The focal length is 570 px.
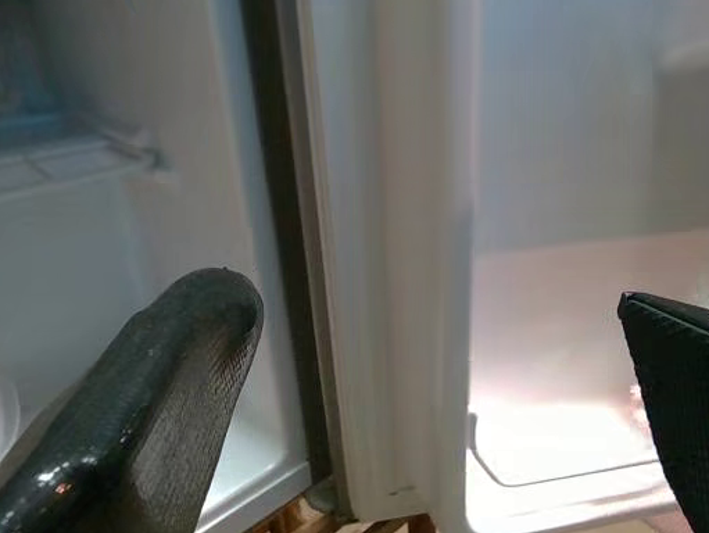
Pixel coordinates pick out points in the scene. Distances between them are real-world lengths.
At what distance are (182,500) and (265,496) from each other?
0.303 meters

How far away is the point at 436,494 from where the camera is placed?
27.3 cm

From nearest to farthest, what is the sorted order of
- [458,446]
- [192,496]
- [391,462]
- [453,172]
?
1. [192,496]
2. [453,172]
3. [458,446]
4. [391,462]

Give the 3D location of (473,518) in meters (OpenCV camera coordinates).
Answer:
(0.056, 0.118, 0.265)

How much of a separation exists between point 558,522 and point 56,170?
352 millimetres

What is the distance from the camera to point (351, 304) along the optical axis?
28.2cm

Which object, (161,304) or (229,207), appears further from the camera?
(229,207)

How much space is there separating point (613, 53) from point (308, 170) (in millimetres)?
149

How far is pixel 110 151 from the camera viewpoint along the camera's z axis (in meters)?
0.390

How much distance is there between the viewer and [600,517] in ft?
0.857

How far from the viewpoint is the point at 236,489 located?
350mm

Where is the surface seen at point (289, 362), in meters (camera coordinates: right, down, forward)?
(-0.038, 0.057, 0.341)

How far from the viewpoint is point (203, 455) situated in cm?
8.1

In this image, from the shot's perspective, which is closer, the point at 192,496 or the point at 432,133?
the point at 192,496

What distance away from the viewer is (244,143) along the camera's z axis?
28.2 cm

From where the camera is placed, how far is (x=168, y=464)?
69 mm

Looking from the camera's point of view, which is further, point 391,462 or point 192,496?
point 391,462

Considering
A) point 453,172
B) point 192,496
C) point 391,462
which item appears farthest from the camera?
point 391,462

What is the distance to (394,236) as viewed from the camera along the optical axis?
0.841ft

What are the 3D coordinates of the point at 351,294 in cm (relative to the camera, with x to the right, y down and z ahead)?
(-0.1, 1.4, 28.0)

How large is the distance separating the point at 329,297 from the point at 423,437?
83 millimetres

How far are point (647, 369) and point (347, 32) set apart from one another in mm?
177

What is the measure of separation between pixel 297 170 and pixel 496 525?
192 millimetres
